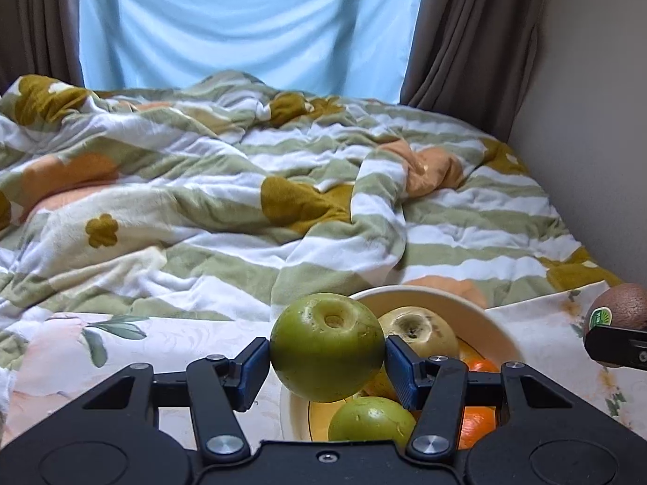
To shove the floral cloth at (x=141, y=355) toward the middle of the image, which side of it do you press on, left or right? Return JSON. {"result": "left"}
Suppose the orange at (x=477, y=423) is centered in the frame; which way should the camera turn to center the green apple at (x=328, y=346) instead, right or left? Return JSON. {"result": "left"}
